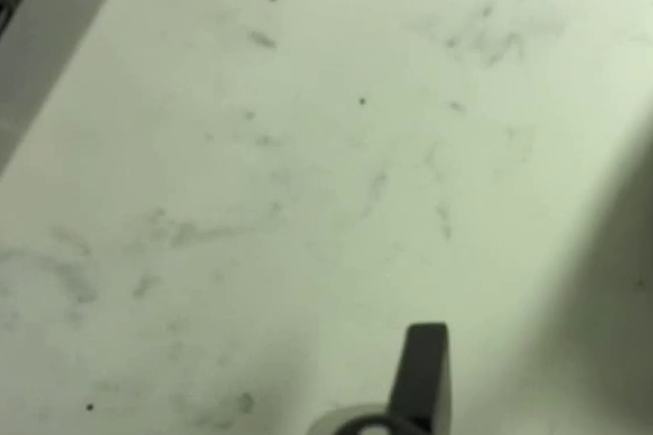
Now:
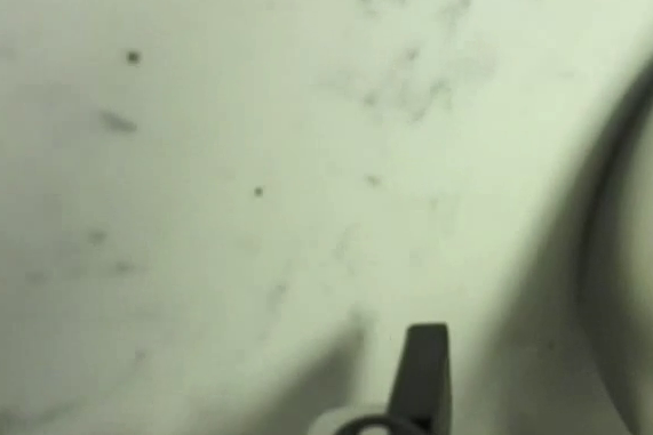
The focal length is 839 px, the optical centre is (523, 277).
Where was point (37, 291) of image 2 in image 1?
[209, 146]
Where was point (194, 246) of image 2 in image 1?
[315, 133]
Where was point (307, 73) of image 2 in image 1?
[399, 17]
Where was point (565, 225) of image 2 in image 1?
[647, 172]
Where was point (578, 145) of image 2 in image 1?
out of view
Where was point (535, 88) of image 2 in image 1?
[607, 47]
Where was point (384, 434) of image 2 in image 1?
on the gripper
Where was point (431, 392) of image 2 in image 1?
on the gripper
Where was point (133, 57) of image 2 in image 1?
out of view
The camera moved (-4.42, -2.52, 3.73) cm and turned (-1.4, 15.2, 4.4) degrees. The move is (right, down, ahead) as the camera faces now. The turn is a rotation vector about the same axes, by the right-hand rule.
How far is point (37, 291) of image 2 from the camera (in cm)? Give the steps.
Same point in image 1: (209, 146)
Lens distortion: small
Corrected for the turn = (209, 146) rotated by (1.4, -15.2, -4.4) degrees = (-95, 141)
Parallax in y = 141 - 291 = -150 px
Pixels from centre = 141 - 277 = -136 px
Depth = (focal length * move down - pixels from centre * move ahead) / parallax = (839 * (-2.52) - (-136) * 3.73) / (-150) = (-2114.28 - (-507.28)) / (-150) = -1607 / (-150) = 10.7 cm
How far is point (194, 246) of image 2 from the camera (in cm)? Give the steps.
Same point in image 1: (315, 133)
Lens distortion: small
Corrected for the turn = (315, 133) rotated by (1.4, -15.2, -4.4) degrees = (41, 122)
Parallax in x = 41 - 194 = -153 px
Pixels from centre = 41 - 523 = -482 px
Depth = (focal length * move right - pixels from centre * move ahead) / parallax = (839 * (-4.42) - (-482) * 3.73) / (-153) = (-3708.38 - (-1797.86)) / (-153) = -1910.52 / (-153) = 12.5 cm
